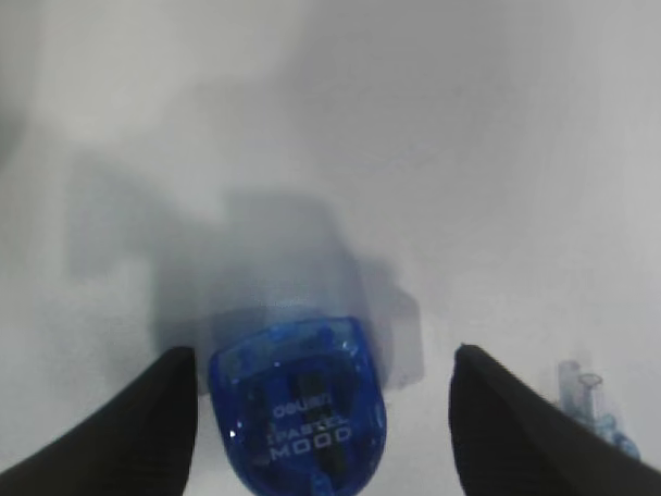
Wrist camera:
how should the end effector move to reach the sharpener @ 297,419, relative to itself
Use mm. left 6, down 1 and back 10
